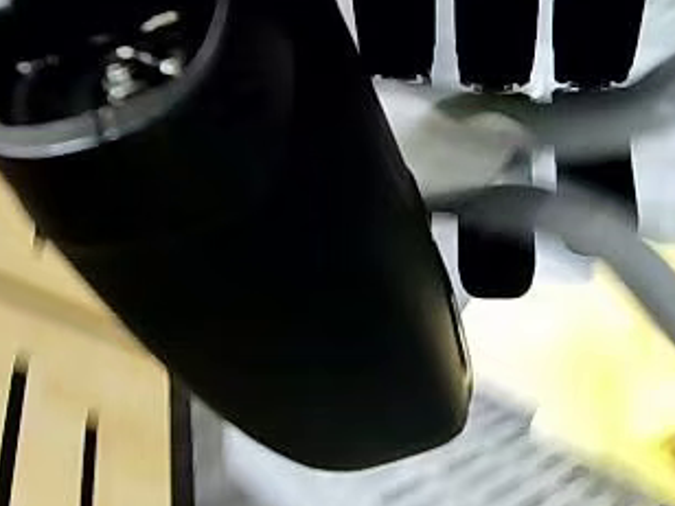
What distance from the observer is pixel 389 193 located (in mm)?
77

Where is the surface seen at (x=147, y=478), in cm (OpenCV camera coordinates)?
(-21.9, 26.5, 88.5)

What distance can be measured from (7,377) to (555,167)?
2.647 feet

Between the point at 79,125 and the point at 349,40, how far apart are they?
2.7cm

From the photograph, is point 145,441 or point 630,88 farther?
point 145,441

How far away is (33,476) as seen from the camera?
76.8 cm

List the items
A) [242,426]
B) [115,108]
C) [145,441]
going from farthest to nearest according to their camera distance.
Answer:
[145,441]
[242,426]
[115,108]

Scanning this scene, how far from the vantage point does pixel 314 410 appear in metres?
0.091

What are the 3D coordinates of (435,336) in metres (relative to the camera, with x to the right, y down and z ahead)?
(0.014, 0.011, 0.092)

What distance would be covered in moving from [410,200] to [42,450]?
2.639 feet

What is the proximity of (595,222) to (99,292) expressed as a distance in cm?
8.4

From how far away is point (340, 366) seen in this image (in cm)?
8.6

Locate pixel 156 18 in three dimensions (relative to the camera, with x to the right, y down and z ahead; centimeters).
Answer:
(-1.7, -2.2, 6.3)

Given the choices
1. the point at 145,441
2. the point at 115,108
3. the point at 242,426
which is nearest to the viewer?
the point at 115,108

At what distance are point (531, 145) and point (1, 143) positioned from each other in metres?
0.074

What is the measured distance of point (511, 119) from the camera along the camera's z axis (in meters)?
0.099

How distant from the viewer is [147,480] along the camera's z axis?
88.3cm

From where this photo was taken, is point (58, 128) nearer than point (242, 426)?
Yes

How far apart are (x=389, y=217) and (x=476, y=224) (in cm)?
3.5

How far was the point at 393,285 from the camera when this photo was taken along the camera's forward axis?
82 mm

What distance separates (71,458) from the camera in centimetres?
81.5

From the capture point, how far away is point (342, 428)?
0.313ft

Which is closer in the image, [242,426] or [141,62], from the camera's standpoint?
[141,62]
